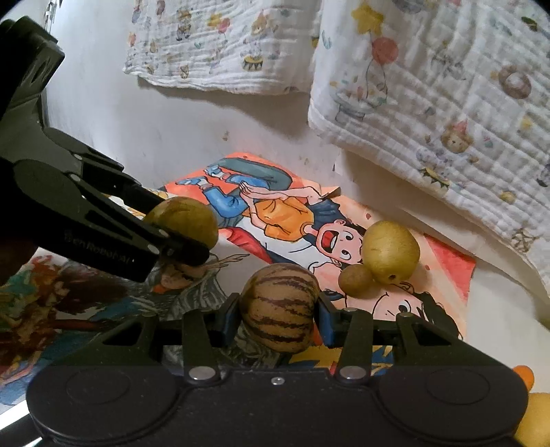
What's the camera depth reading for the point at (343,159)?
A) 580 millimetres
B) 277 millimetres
B
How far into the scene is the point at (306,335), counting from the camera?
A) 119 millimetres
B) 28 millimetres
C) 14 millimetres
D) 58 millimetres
A
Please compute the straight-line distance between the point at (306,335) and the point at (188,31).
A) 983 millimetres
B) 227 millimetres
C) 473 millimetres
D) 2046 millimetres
C
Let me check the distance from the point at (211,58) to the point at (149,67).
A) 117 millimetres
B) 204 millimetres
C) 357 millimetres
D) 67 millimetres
B
